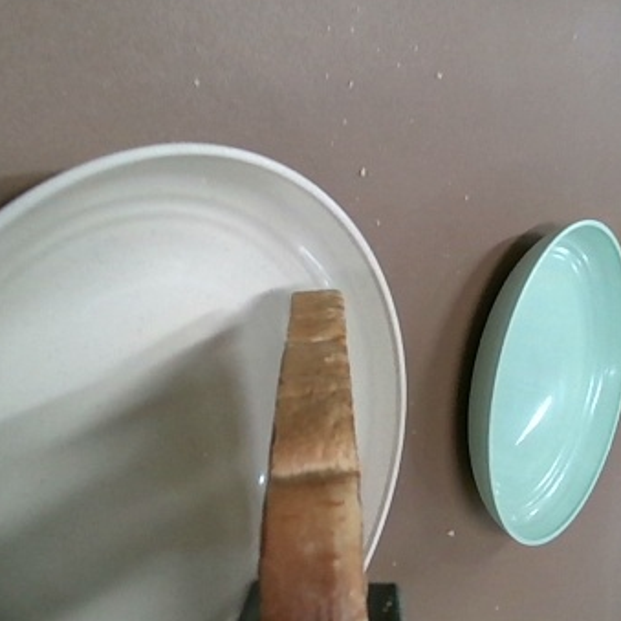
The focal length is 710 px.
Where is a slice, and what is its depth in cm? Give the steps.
Pixel: (312, 458)
Opposite edges: (262, 538), (361, 538)
Apparent size = 361 - 262 = 99 px
Physical size ≈ 1.8 cm
Depth = focal length · physical size / apparent size = 710 · 1.8 / 99 = 12.9 cm
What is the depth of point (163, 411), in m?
0.224
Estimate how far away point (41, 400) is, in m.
0.189
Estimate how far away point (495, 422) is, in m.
0.412
